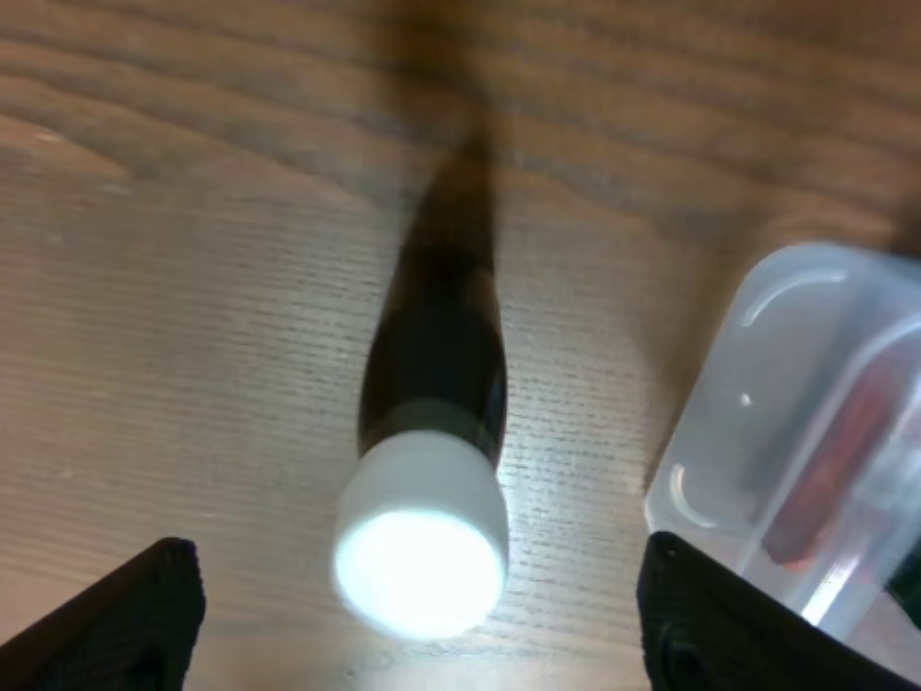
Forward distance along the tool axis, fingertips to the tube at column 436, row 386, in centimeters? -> 4.0 cm.
